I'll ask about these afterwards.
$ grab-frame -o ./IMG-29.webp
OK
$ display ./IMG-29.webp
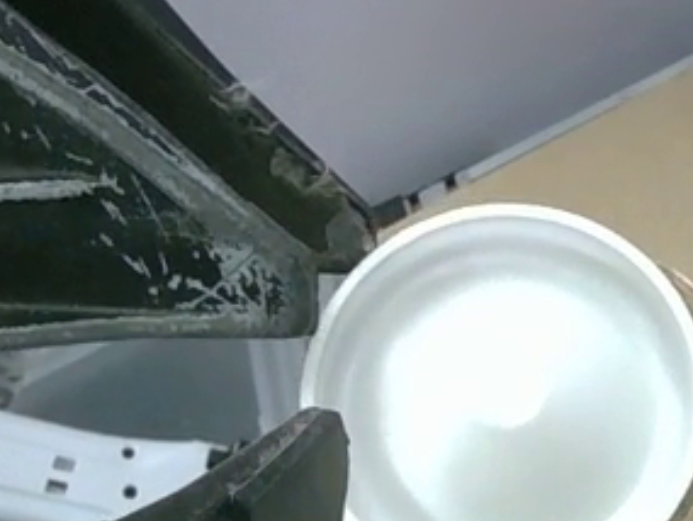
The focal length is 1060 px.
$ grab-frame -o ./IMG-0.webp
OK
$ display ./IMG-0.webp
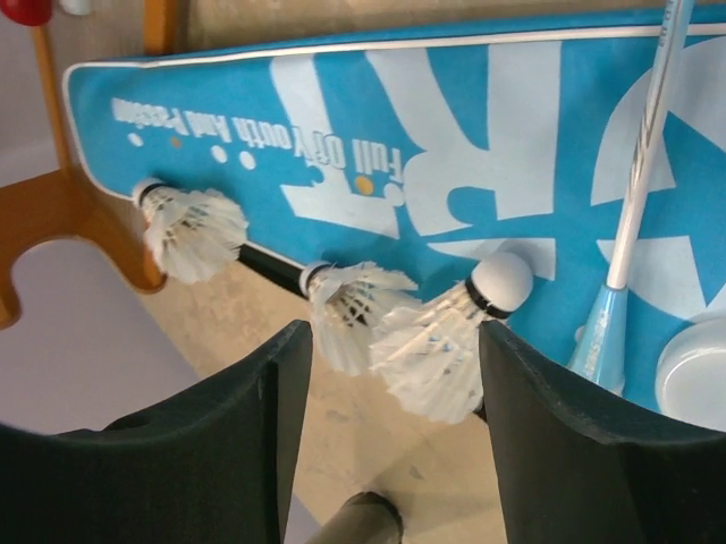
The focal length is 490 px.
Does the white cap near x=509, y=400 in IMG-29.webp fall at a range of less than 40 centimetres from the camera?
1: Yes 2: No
1
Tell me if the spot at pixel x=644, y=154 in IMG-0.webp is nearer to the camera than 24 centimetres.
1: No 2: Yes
2
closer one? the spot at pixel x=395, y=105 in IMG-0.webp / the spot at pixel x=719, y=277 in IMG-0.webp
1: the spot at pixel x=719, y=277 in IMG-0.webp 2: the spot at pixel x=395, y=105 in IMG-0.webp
1
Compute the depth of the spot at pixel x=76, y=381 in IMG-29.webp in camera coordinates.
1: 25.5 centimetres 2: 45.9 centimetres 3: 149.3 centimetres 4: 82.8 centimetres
4
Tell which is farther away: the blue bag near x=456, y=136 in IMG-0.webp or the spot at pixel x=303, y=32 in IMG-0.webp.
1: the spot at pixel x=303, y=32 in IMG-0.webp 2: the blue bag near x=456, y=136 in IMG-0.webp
1
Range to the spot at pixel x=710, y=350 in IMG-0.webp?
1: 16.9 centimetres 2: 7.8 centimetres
1
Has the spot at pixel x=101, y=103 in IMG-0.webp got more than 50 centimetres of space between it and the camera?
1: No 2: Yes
1
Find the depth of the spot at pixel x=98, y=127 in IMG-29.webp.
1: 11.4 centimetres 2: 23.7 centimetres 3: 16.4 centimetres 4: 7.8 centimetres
3
